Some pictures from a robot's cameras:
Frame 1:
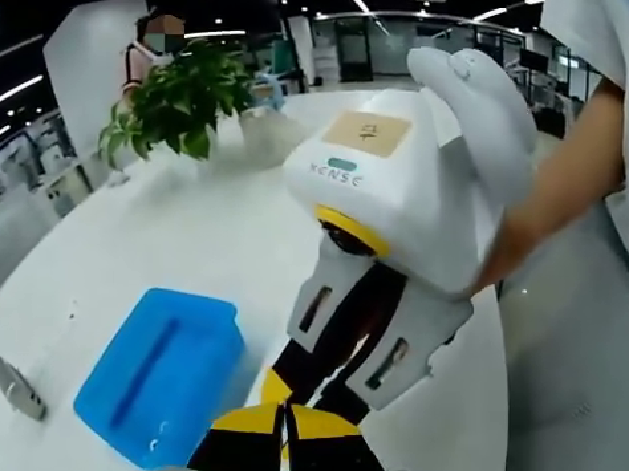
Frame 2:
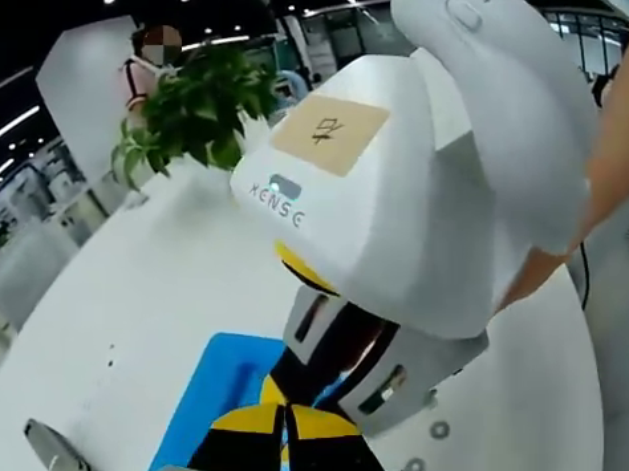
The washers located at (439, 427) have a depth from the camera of 6.7 in.
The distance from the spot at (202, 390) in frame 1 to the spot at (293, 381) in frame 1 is 4.6 in.
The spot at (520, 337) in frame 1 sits 9.0 in from the camera.
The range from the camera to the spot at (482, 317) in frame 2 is 2.2 in.
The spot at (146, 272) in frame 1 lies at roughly 15.2 in from the camera.
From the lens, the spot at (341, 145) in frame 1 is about 3.2 in away.
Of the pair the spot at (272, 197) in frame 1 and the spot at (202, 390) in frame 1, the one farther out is the spot at (272, 197) in frame 1.
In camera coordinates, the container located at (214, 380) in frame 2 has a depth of 8.6 in.
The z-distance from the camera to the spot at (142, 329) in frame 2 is 13.3 in.
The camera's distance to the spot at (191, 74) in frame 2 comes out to 18.1 in.
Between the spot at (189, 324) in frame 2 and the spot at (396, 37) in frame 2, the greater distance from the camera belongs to the spot at (396, 37) in frame 2.
